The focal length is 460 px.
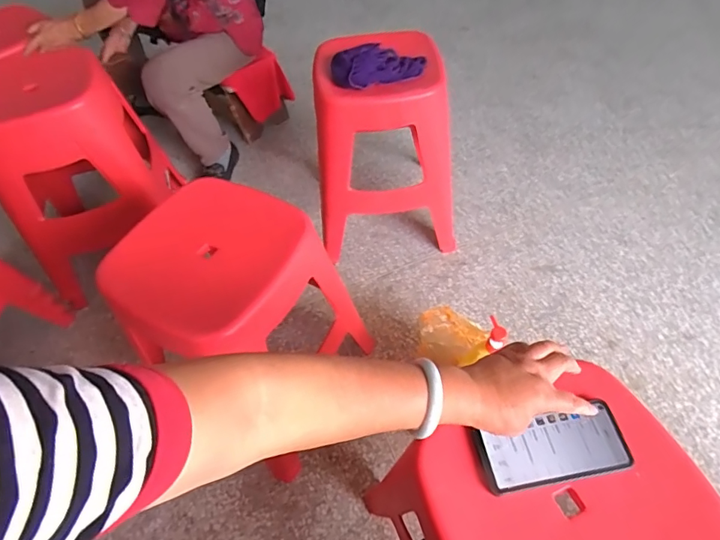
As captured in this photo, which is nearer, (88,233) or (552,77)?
(88,233)

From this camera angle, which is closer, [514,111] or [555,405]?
[555,405]

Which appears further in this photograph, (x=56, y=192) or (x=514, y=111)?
(x=514, y=111)

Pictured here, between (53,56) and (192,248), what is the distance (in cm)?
75.4

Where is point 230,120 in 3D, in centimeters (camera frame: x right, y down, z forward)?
(-45.0, -51.8, 158.5)

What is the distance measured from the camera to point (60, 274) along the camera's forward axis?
1.184 meters

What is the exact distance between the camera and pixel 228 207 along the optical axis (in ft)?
2.544

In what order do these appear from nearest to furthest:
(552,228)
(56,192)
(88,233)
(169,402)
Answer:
1. (169,402)
2. (88,233)
3. (552,228)
4. (56,192)

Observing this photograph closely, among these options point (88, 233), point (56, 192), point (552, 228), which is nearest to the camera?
point (88, 233)

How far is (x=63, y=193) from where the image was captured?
1.434 metres

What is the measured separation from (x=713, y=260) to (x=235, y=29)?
57.27 inches

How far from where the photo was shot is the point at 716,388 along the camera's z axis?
3.258 feet

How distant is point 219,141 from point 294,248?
2.863 feet

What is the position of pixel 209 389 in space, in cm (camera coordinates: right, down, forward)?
(-10.0, 7.9, 30.2)

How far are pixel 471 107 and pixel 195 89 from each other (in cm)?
94.8

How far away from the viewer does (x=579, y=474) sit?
492 millimetres

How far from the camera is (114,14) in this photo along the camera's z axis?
119.8 centimetres

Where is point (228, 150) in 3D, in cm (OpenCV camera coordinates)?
(-43.4, -39.4, 150.7)

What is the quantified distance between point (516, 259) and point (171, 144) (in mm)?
1316

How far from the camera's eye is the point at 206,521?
0.910 metres

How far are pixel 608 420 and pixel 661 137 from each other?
1323 millimetres

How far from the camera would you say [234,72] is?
4.523 ft

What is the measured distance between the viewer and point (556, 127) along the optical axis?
1.535m
